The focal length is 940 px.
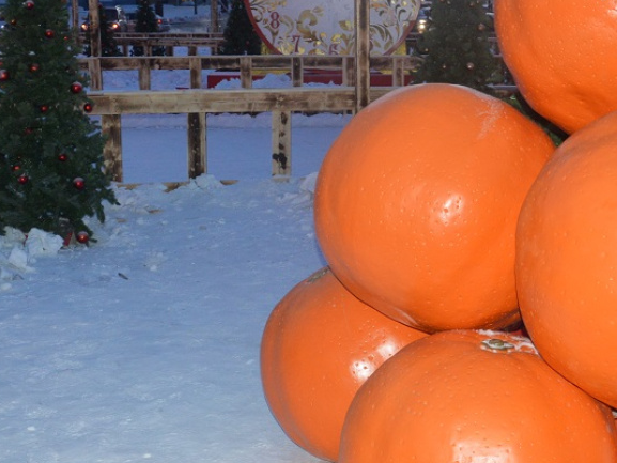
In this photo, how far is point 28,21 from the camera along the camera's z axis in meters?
7.98

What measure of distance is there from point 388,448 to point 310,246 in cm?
477

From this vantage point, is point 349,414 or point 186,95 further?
point 186,95

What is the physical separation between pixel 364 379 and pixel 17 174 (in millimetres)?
4935

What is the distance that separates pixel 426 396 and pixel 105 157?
752cm

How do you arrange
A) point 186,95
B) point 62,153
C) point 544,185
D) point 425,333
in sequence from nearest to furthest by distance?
point 544,185
point 425,333
point 62,153
point 186,95

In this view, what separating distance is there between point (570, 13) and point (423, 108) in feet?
2.03

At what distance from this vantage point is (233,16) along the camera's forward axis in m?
24.6

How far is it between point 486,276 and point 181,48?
109 feet

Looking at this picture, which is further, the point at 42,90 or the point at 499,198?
the point at 42,90

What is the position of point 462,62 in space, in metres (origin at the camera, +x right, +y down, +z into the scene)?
(2.04, -2.24, 12.29)

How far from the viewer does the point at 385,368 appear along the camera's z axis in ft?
10.7

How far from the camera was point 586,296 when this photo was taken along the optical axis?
8.90 ft

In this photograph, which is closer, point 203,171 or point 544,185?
point 544,185

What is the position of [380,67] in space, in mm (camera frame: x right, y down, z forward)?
(1286, -2933, 16758)

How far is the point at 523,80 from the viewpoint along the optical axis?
3395mm

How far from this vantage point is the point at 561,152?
296cm

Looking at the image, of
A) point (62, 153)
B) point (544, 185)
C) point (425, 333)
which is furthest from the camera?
point (62, 153)

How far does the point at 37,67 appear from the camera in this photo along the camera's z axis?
7.94 meters

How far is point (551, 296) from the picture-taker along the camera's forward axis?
9.21 feet

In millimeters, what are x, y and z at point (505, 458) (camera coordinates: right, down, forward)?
(586, 672, 2817)

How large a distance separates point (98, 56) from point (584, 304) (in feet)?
48.6

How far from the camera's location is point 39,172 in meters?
7.77
